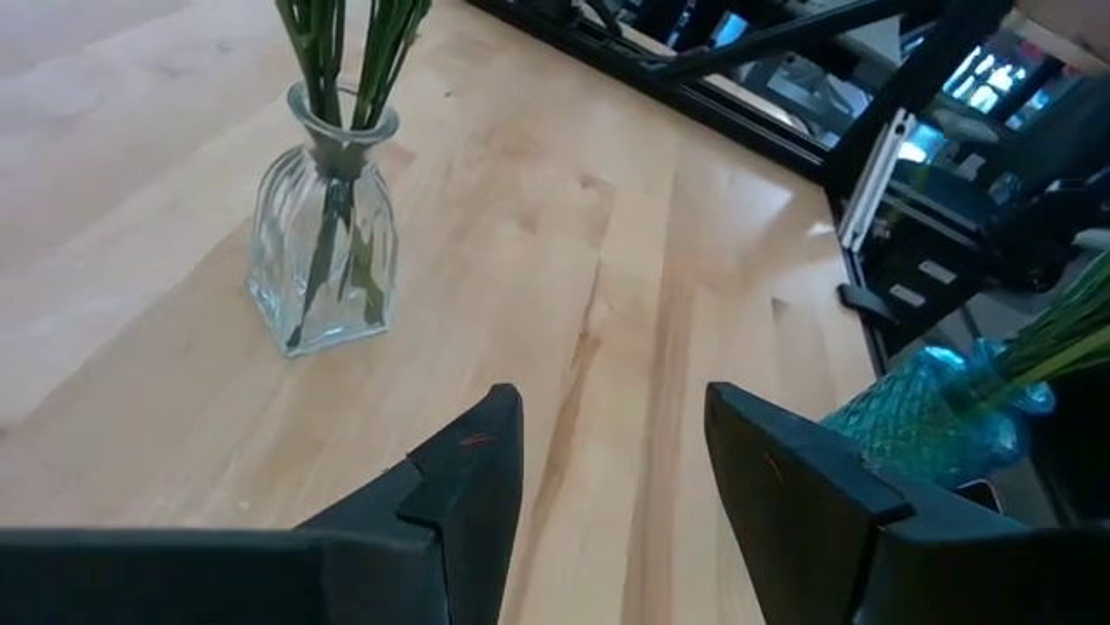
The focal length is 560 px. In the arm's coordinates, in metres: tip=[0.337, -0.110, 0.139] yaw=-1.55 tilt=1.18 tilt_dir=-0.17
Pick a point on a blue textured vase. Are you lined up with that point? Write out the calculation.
Blue textured vase: pixel (923, 424)
Spot straight below the gripper: below the image
Error right in the image ≈ 0.174 m
Error up in the image ≈ 0.071 m
Image right, in the arm's axes = (cos(yaw), sin(yaw)) = (cos(-1.55), sin(-1.55)) = (0.021, -1.000)
Image up, in the arm's axes = (-sin(yaw), cos(yaw)) = (1.000, 0.021)
Move = error right × image right + error up × image up = 0.174 × (0.021, -1.000) + 0.071 × (1.000, 0.021) = (0.075, -0.173) m
Goal = tip + move = (0.337, -0.110) + (0.075, -0.173) = (0.412, -0.283) m
Length of the move = √(0.075² + (-0.173)²) = 0.189 m
Lined up (within 0.02 m)? 0.189 ≥ 0.02, so no
